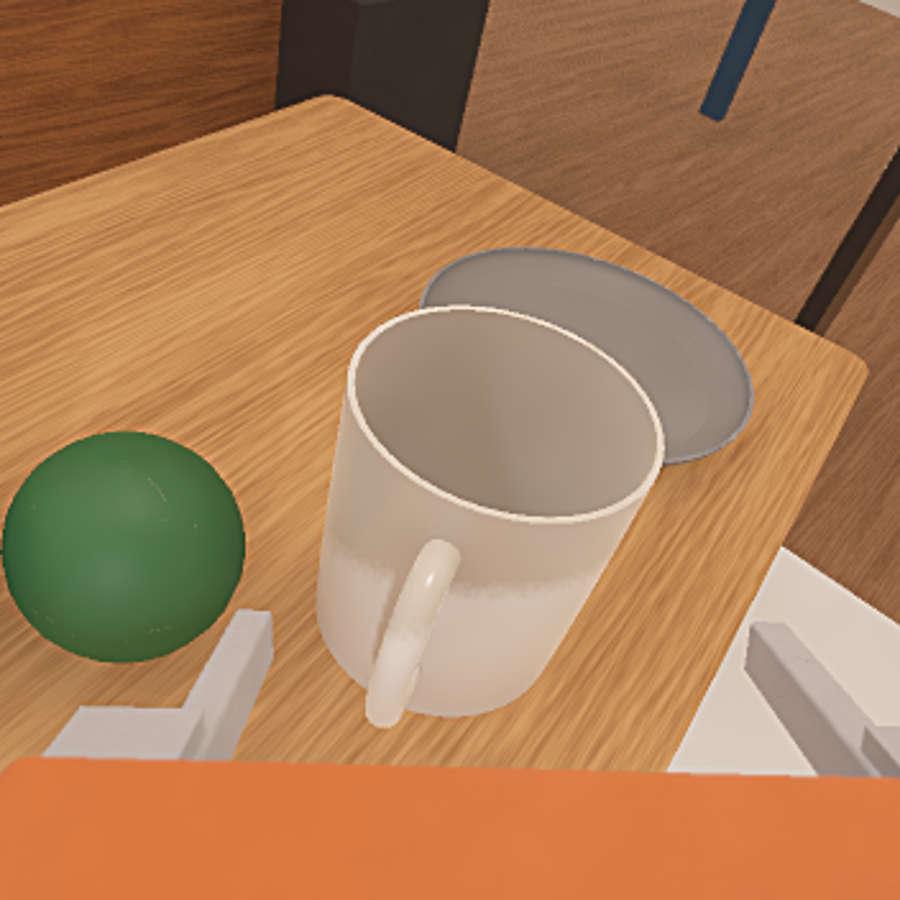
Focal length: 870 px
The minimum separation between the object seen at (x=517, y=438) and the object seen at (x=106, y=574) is 2.4cm.
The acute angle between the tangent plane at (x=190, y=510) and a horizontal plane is 37 deg.
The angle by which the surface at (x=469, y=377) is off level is 90 deg.
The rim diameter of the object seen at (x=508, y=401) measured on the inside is 8.4cm.
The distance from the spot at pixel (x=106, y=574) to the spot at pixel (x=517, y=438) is 14.1cm.
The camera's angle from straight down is 49 deg.
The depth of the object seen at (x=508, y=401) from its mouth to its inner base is 9.1cm.
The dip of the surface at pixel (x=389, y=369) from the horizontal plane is 90 deg.
